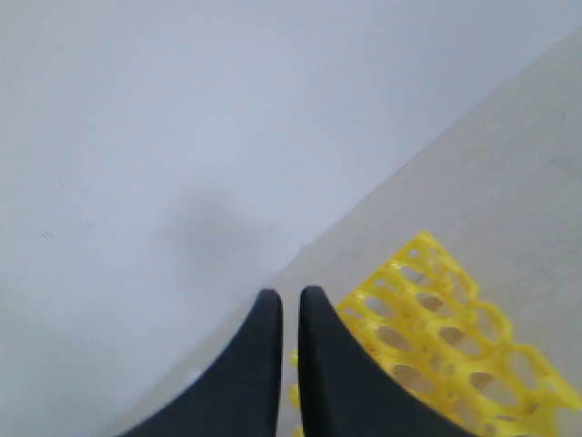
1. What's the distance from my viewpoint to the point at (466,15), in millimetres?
Depth: 592 millimetres.
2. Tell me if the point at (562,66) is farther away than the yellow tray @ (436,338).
yes
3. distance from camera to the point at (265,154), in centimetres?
Looks like 67.3 centimetres.
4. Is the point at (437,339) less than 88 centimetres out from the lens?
yes
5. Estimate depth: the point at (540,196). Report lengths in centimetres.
About 41.7 centimetres.
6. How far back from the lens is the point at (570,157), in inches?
Somewhere near 16.7 inches.
